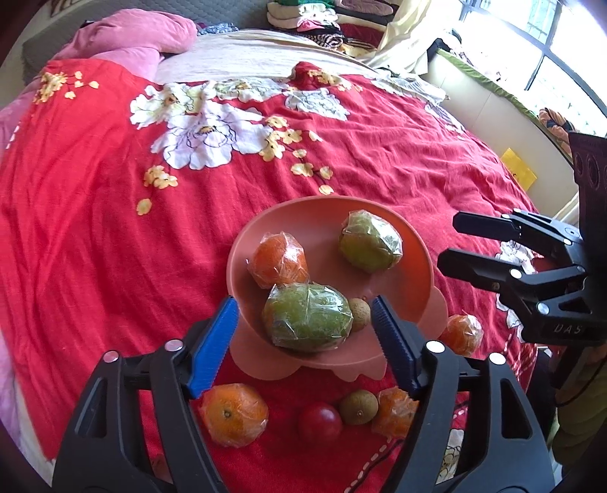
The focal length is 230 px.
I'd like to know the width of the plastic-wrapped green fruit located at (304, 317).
55 mm
